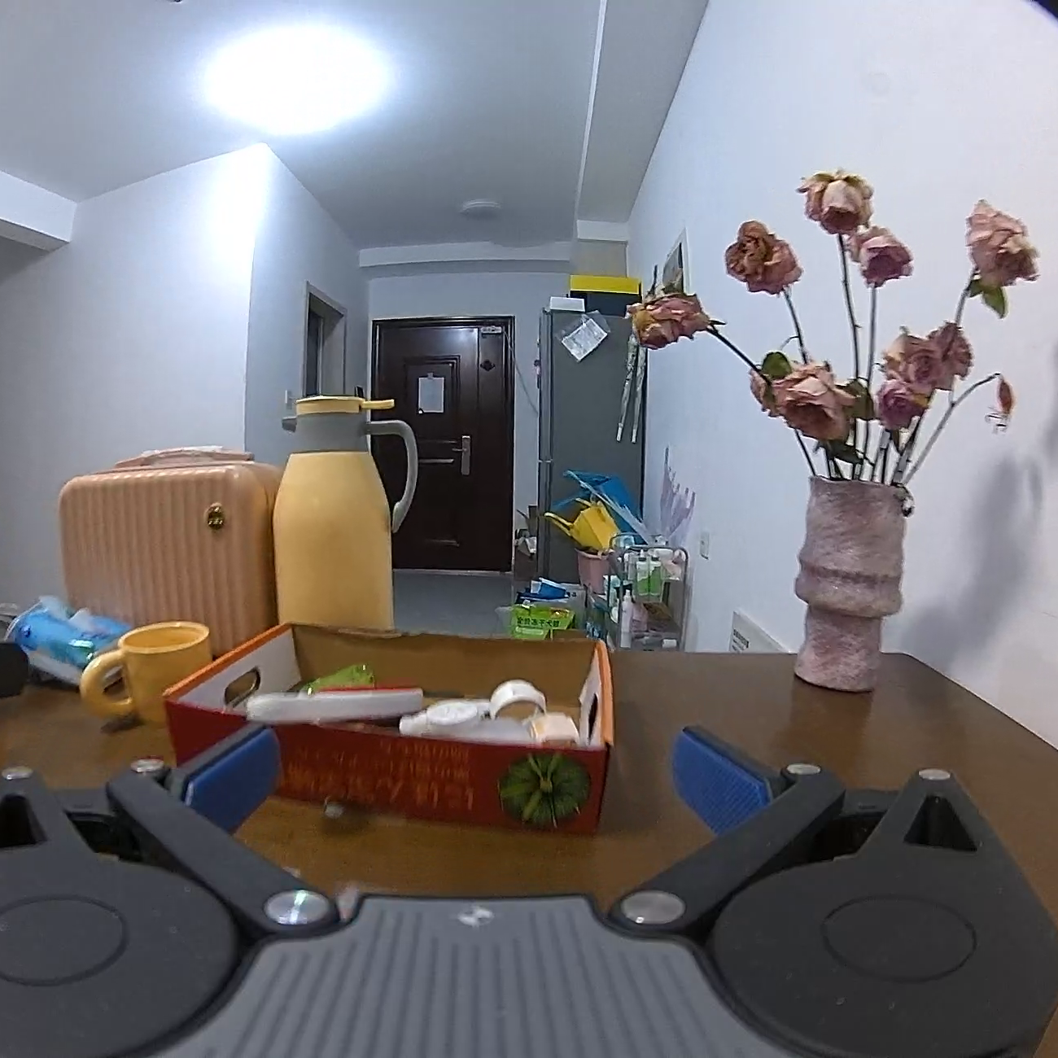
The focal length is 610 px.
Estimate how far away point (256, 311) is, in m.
2.707
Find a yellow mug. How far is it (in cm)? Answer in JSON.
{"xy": [154, 667], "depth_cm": 50.0}
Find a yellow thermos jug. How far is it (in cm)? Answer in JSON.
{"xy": [334, 529], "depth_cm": 64.2}
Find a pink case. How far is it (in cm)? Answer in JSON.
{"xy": [163, 538], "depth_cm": 64.4}
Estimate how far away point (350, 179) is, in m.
3.020
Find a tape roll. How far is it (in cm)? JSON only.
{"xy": [518, 694], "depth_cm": 47.0}
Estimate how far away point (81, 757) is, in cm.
43.7
